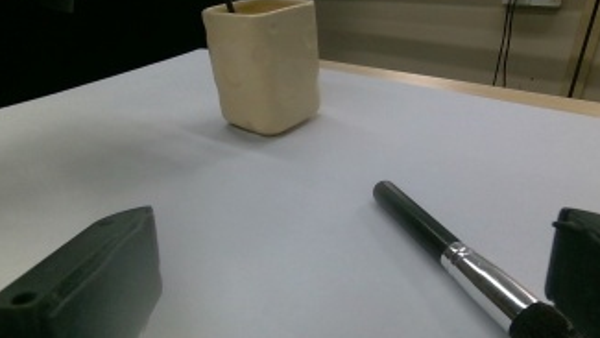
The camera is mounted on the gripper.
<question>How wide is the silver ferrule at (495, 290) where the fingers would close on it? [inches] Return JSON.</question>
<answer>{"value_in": 0.7}</answer>
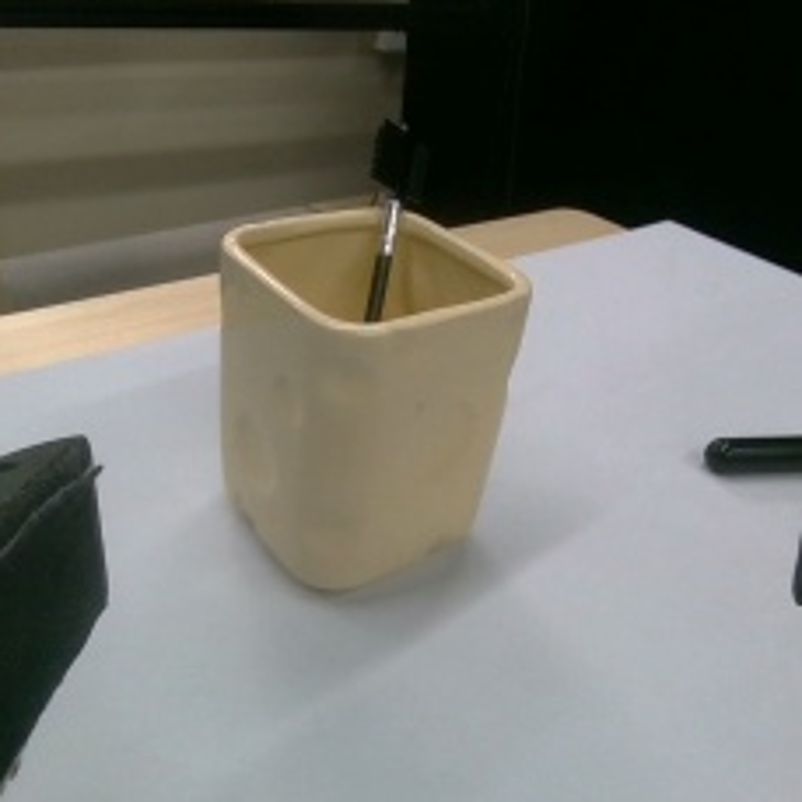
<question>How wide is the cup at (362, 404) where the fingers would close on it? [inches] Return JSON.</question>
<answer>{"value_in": 3.8}</answer>
